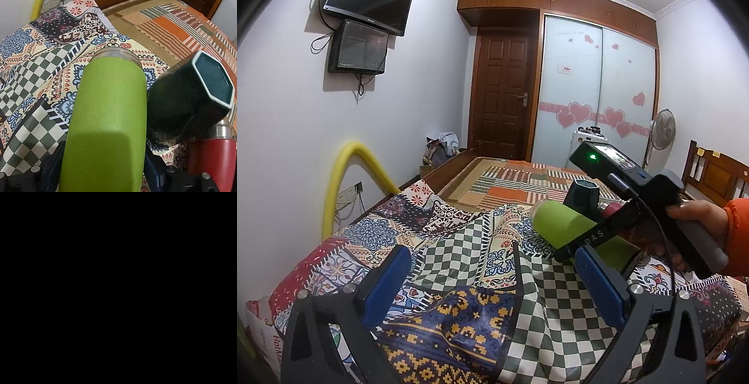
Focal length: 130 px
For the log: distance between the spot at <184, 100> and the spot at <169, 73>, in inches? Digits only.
0.9
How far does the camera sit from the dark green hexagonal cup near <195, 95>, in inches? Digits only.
2.8
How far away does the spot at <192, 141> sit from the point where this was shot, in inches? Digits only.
4.3
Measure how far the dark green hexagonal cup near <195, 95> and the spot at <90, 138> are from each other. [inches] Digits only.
2.8
